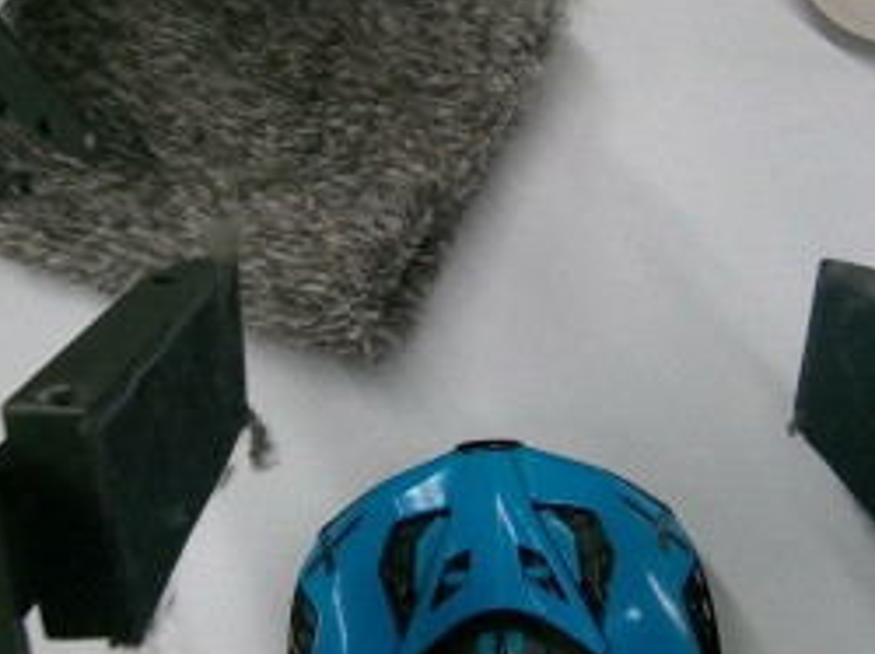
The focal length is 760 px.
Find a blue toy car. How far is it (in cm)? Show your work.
Location: (505, 557)
Opposite edges: (309, 550), (694, 550)
Size in pixels = 694 - 309 = 385 px
Real size ~ 6.3 cm
Depth = focal length * real size / size in pixels = 760 * 6.3 / 385 = 12.4 cm
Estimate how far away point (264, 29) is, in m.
0.198
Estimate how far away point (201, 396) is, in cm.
8.4
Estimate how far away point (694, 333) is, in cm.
16.5
